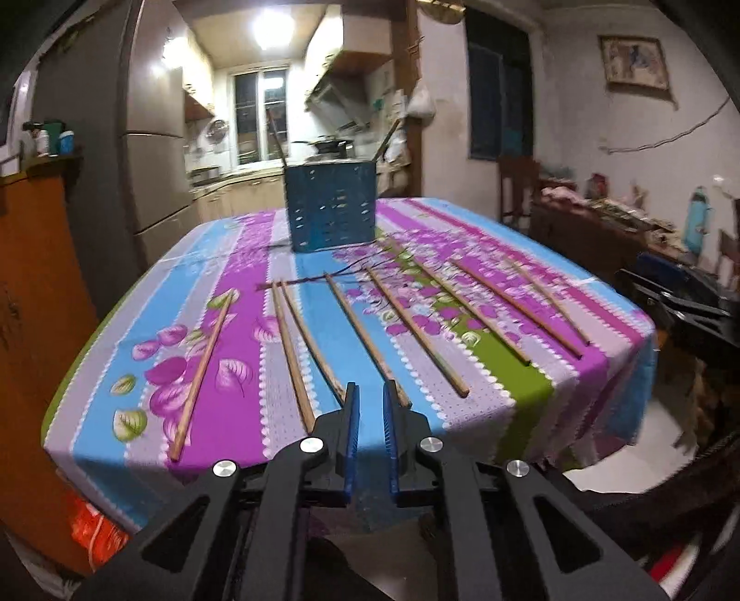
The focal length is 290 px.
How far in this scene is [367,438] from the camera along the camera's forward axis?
0.167 m

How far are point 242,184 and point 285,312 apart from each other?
3131mm

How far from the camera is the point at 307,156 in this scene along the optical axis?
311.7 cm

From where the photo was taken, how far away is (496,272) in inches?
14.91

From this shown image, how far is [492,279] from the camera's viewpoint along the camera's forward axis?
0.357 metres

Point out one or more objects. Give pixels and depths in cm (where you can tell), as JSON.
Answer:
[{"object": "dark side table", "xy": [601, 231], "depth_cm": 74.4}, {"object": "striped flowered tablecloth", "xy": [486, 402], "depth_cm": 18.7}, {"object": "blue perforated utensil holder", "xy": [329, 206], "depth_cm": 41.9}, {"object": "orange cabinet", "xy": [33, 278]}, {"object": "grey fridge", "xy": [153, 139]}]

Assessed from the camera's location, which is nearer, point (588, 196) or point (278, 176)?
point (588, 196)

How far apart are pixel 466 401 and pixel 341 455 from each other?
0.449 ft

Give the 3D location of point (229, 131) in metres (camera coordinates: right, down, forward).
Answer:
(-1.738, -2.294, 2.691)

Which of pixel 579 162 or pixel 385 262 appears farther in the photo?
pixel 579 162

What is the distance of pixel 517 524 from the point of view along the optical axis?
0.151 feet

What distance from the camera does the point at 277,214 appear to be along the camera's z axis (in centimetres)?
72.9

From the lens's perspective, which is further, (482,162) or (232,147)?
(232,147)

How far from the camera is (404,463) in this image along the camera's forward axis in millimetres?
75

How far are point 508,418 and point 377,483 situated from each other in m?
0.107

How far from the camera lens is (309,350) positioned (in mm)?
242

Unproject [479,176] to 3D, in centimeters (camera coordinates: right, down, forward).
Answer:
(77.7, -97.3, 173.1)

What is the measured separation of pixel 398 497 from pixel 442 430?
0.116 metres
